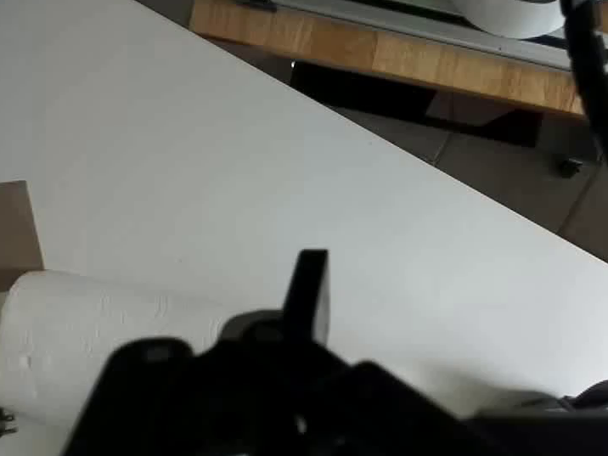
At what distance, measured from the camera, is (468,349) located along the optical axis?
2.012 ft

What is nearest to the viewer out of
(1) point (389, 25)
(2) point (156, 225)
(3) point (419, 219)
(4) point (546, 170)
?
(1) point (389, 25)

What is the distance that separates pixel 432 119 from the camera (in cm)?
125.5

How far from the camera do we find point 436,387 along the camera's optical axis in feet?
2.042

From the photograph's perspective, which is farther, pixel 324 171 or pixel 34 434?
pixel 34 434

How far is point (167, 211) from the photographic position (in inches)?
25.31

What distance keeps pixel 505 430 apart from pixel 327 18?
0.542 metres

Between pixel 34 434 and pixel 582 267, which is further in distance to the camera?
pixel 34 434

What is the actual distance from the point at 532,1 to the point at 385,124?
893mm

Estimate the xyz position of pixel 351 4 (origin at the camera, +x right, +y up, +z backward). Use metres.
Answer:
(0.044, 0.205, -0.562)

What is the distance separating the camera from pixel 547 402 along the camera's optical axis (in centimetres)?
60.3

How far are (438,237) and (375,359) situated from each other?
0.456ft

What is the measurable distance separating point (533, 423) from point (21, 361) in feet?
2.060

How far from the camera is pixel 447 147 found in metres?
1.321

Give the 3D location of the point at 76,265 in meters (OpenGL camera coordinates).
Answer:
(-0.226, -0.037, -0.660)

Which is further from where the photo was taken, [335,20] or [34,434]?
[34,434]

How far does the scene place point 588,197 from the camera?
1.289m

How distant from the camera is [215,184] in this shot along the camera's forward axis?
63.3 cm

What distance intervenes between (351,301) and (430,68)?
0.243 metres

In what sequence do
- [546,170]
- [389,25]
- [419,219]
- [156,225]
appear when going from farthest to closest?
1. [546,170]
2. [156,225]
3. [419,219]
4. [389,25]

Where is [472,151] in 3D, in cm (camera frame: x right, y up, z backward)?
(36.6, 16.6, -131.5)

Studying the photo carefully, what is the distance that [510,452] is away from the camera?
0.256ft

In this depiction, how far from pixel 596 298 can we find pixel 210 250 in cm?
38.6
